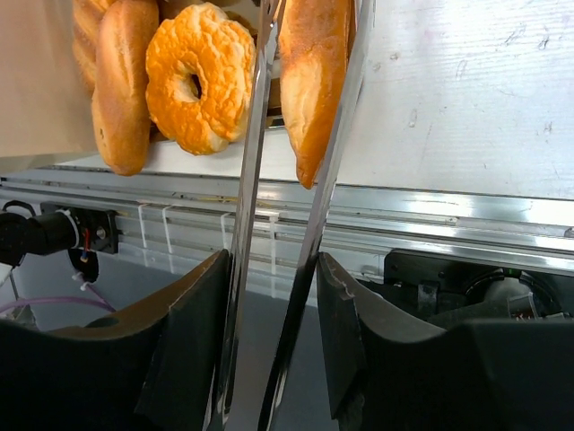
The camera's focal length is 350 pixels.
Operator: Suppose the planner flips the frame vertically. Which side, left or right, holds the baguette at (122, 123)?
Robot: left
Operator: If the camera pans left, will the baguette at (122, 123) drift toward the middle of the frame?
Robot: yes
